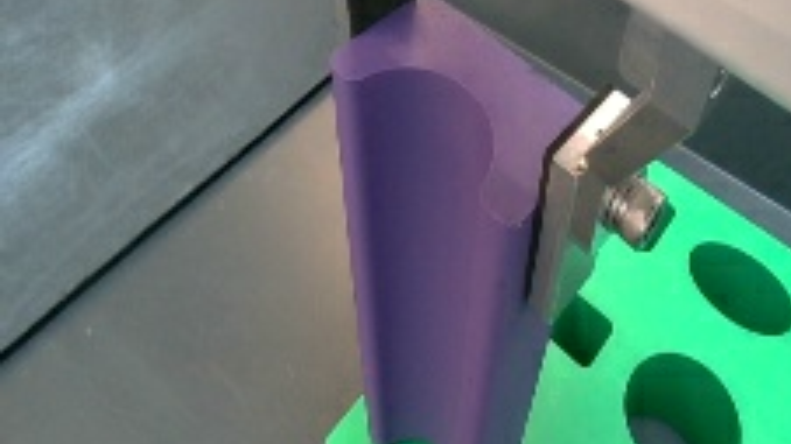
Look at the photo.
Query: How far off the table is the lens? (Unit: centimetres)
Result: 28.0 cm
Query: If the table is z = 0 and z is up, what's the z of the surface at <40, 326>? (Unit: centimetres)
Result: 0.0 cm
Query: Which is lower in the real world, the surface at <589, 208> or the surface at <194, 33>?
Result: the surface at <194, 33>
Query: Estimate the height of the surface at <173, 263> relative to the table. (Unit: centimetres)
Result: 0.0 cm
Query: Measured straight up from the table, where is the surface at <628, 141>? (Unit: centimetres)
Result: 21.4 cm
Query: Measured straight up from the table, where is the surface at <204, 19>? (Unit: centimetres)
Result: 5.4 cm
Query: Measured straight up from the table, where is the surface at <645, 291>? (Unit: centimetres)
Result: 4.8 cm
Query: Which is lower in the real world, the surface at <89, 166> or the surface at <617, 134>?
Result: the surface at <89, 166>
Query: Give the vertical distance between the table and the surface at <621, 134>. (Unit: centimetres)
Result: 21.4 cm
